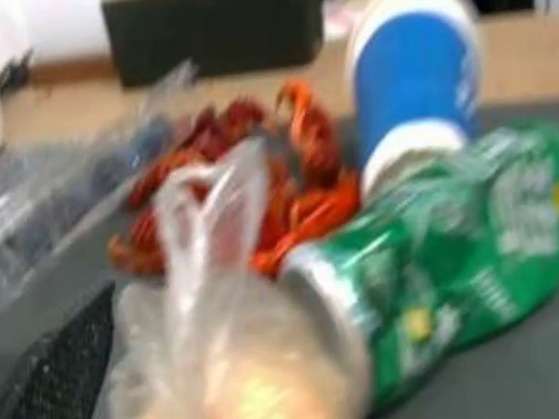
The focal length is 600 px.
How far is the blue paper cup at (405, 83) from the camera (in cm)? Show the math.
True size ≈ 7.9 cm
Edges: (352, 90), (479, 74)
Size in pixels = √((479 − 352)² + (90 − 74)²) = 128 px
Depth = focal length × true size ÷ size in pixels = 600 × 7.9 ÷ 128 = 37.0 cm
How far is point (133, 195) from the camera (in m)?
0.406
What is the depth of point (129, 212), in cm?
41.0
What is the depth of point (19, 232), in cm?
37.6
